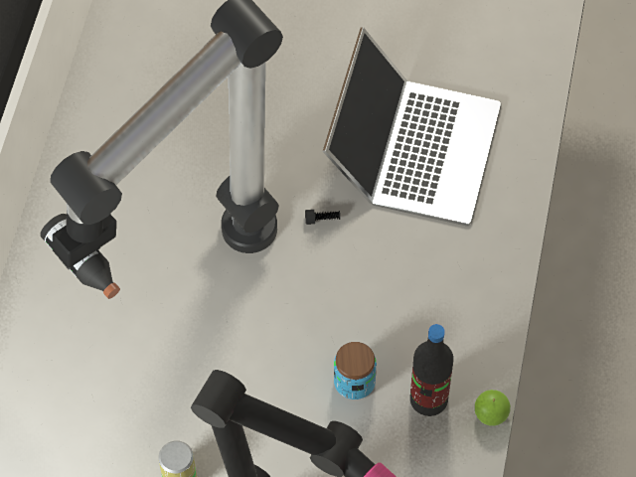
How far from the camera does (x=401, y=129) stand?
13.017ft

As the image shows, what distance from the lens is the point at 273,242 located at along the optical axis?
3850mm

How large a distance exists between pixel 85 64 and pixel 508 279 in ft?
3.434

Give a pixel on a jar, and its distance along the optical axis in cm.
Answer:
(355, 371), 359.0 cm

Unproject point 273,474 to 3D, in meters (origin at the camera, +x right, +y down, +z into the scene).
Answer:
(-0.086, 0.458, 3.601)

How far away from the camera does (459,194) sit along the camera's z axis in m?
3.890

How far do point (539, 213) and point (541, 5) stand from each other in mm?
535

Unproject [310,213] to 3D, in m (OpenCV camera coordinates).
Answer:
(-0.015, -0.053, 3.848)

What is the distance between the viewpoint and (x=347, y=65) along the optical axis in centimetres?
406.5

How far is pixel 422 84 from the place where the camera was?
4.024 meters

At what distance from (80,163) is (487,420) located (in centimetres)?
95.8

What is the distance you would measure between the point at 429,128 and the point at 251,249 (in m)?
0.478

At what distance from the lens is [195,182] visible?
392.2 cm

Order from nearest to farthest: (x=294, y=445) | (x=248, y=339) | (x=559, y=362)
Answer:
(x=294, y=445) → (x=248, y=339) → (x=559, y=362)

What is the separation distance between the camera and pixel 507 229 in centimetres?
386.3

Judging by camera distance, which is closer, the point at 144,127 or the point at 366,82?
the point at 144,127

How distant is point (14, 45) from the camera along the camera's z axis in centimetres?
416.7

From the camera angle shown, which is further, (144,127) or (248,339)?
(248,339)

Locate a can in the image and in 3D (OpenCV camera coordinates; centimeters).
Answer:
(177, 460), at (-26.4, 41.7, 348.5)
